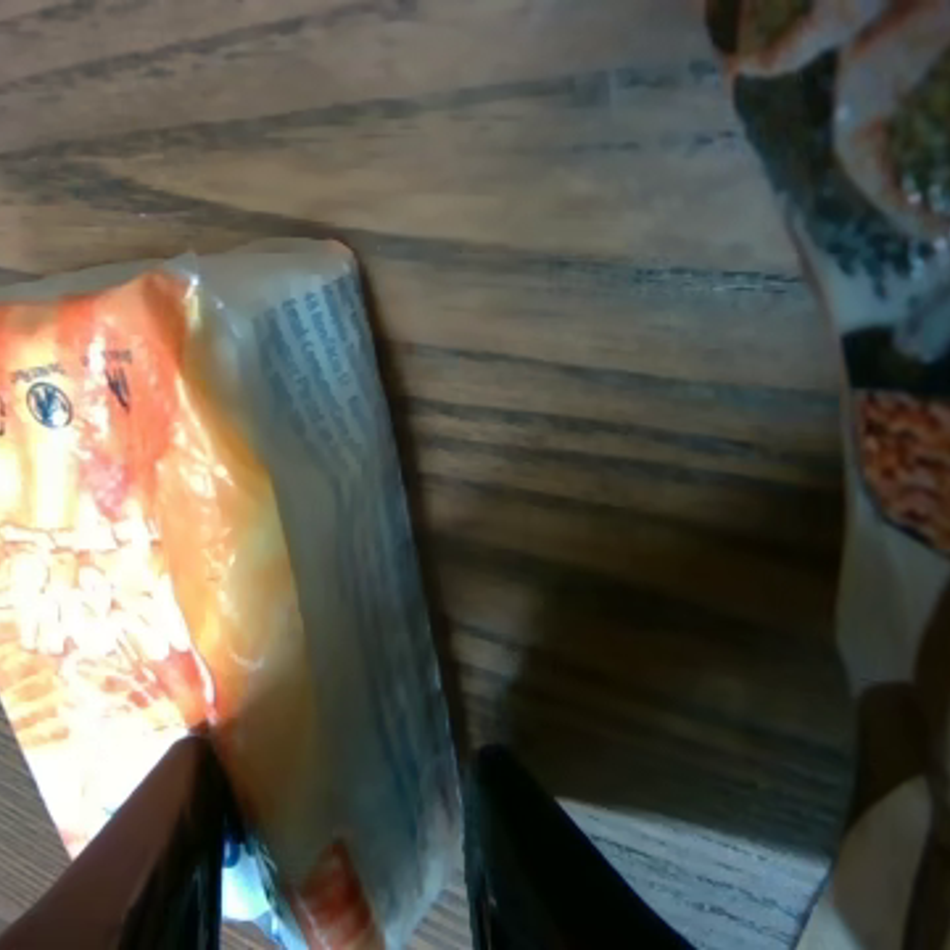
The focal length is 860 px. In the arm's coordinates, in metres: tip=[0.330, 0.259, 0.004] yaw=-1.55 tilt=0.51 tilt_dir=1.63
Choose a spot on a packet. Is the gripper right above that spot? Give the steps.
Packet: at (138, 412)
Where the gripper would land: (365, 785)
Offset right in the image ≈ -0.016 m
Offset up in the image ≈ 0.045 m
Image right, in the arm's axes = (cos(yaw), sin(yaw)) = (cos(-1.55), sin(-1.55)) = (0.021, -1.000)
Image up, in the arm's axes = (-sin(yaw), cos(yaw)) = (1.000, 0.021)
Move = offset right × image right + offset up × image up = -0.016 × (0.021, -1.000) + 0.045 × (1.000, 0.021) = (0.045, 0.017) m
Goal = tip + move = (0.330, 0.259) + (0.045, 0.017) = (0.375, 0.276) m
Length of the move = √(0.045² + 0.017²) = 0.048 m
Lined up (within 0.02 m)? 0.048 ≥ 0.02, so no
